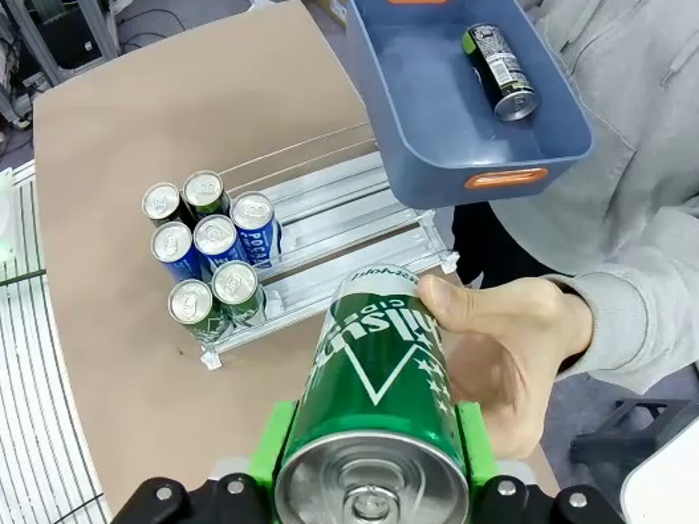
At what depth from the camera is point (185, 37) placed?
0.855 metres

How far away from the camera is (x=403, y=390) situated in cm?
11.0

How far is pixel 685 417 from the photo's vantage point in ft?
3.469

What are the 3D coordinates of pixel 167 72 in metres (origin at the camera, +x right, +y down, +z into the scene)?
(-0.346, -0.365, 0.819)

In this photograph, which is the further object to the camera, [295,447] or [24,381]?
[24,381]

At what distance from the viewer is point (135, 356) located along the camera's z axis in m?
0.625

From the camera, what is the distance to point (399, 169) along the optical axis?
0.408 m

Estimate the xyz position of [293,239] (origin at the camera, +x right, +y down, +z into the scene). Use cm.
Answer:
(-8.1, -3.3, 69.1)

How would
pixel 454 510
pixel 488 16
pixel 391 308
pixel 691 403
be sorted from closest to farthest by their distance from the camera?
pixel 454 510, pixel 391 308, pixel 488 16, pixel 691 403

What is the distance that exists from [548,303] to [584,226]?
431mm

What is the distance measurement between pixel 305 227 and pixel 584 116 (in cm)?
42.0

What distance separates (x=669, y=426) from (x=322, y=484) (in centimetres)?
135.6

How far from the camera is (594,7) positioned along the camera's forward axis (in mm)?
428

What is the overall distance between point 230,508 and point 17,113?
228.5 cm

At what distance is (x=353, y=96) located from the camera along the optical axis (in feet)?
2.630

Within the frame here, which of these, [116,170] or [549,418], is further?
[549,418]

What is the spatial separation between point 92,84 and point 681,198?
0.995 m

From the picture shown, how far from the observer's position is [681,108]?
1.229 ft

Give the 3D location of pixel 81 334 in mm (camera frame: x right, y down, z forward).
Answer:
(-403, 103, 633)

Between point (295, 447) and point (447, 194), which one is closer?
point (295, 447)

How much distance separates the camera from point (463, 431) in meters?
0.118

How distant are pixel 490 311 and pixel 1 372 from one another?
0.912 metres

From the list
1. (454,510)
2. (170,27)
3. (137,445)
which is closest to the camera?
(454,510)
